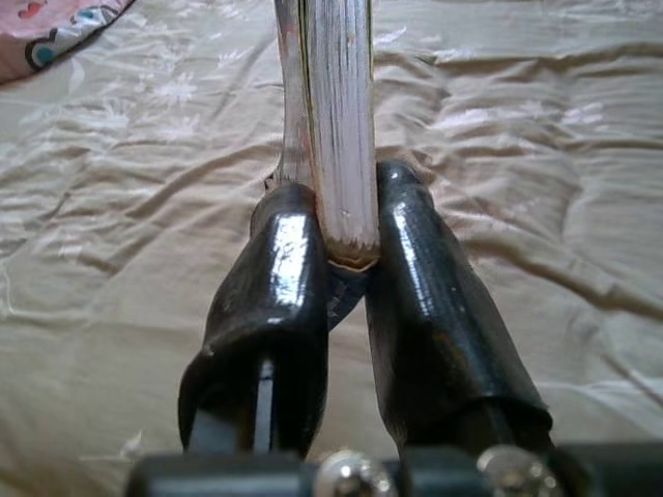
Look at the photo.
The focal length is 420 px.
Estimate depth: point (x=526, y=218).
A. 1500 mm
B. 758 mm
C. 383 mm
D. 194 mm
C. 383 mm
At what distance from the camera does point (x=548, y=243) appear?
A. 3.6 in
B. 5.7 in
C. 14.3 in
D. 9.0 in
C. 14.3 in
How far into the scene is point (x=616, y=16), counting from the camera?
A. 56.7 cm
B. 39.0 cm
A. 56.7 cm
